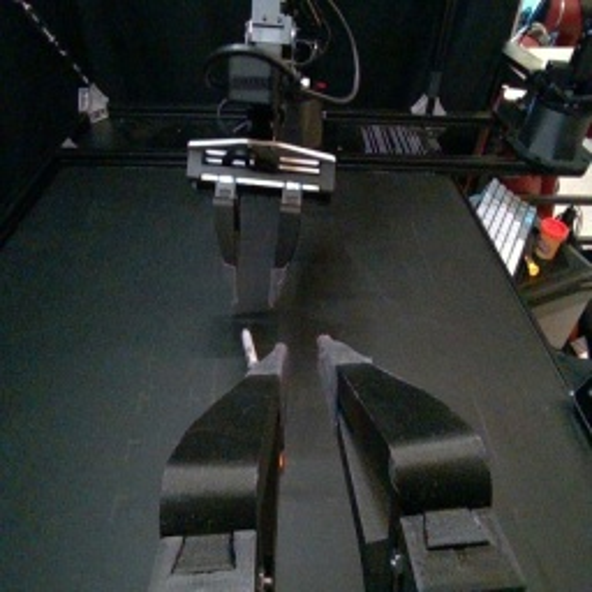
Prompt: whether the spot at (255,183) is farther from the viewer than the spot at (475,84)
Return a boolean.
Response: false

Prompt: At what distance from the camera does the spot at (341,572) appear, in m? No need to be exact.
Response: around 0.29 metres

Prompt: checking depth order, the spot at (65,560) or the spot at (428,109) nearer the camera?
Response: the spot at (65,560)

Prompt: Distance between the spot at (255,183) and the spot at (341,572) please
Use m. No need to be exact.
Response: around 0.26 metres

Prompt: What depth would a depth sensor at the camera report for the spot at (84,308), in m? No need to be exact.
Response: around 0.44 metres

